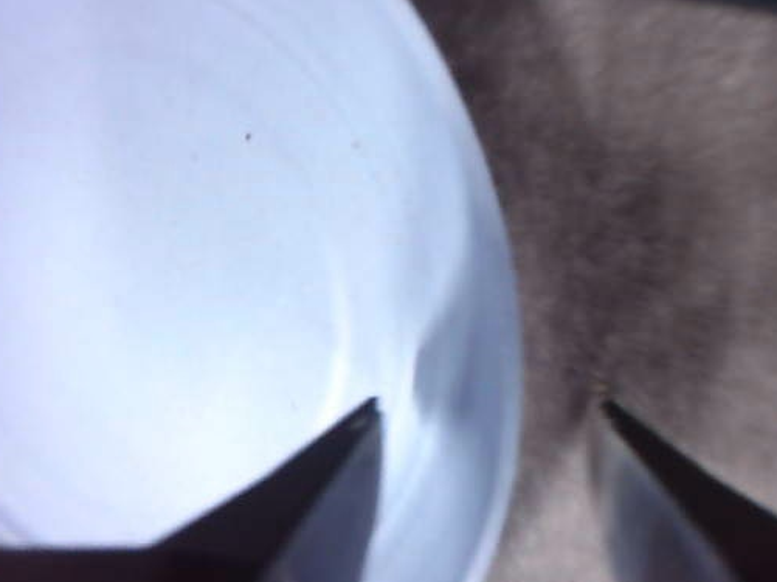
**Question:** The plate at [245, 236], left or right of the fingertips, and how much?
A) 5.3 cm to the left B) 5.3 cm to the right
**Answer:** A) 5.3 cm to the left

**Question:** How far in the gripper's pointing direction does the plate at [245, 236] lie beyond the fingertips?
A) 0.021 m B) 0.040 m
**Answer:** B) 0.040 m

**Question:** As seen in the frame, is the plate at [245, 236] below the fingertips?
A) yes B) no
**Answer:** B) no

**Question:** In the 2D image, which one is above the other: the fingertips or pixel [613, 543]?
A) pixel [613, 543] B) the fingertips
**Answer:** B) the fingertips

